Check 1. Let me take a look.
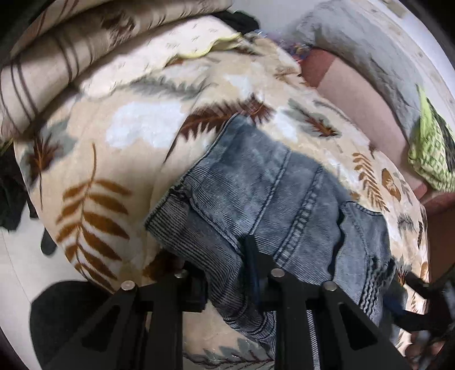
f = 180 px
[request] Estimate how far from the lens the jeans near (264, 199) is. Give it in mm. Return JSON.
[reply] {"value_mm": 131}
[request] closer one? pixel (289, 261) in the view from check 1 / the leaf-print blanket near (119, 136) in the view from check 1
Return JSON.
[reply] {"value": "pixel (289, 261) in the view from check 1"}
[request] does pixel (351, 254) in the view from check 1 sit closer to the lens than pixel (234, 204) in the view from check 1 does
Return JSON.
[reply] {"value": false}
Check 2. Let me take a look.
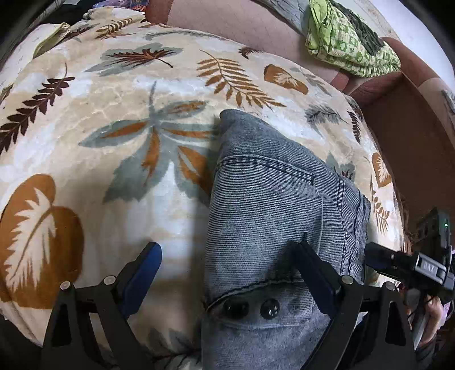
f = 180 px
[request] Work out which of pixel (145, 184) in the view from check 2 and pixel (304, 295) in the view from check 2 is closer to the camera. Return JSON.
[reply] {"value": "pixel (304, 295) in the view from check 2"}
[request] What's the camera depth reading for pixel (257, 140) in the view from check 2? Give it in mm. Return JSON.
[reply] {"value_mm": 127}
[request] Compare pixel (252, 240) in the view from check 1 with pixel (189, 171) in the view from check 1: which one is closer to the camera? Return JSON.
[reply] {"value": "pixel (252, 240) in the view from check 1"}
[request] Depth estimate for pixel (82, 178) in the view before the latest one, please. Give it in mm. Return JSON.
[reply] {"value_mm": 122}
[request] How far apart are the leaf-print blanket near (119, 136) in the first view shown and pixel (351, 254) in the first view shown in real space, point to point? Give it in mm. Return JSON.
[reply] {"value_mm": 278}
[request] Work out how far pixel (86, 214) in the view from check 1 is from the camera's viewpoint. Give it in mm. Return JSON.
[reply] {"value_mm": 112}
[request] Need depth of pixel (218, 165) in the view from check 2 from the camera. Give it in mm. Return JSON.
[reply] {"value_mm": 124}
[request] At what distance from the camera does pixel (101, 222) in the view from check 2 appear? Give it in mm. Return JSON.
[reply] {"value_mm": 104}
